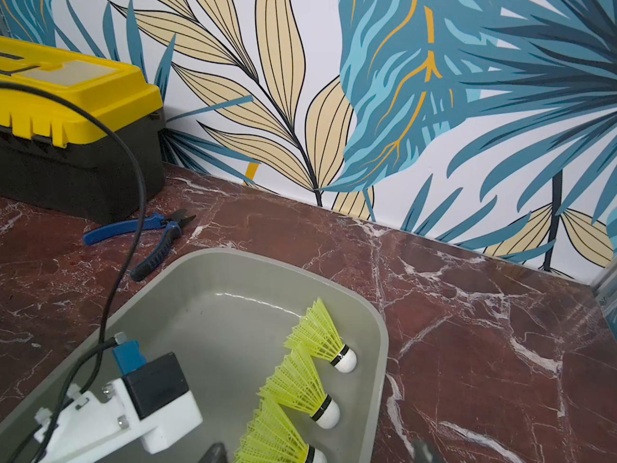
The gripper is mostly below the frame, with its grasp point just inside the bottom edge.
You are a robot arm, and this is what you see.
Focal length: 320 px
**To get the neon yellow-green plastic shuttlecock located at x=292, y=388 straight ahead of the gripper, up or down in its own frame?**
down

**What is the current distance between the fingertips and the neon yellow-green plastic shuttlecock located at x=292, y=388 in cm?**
21.0

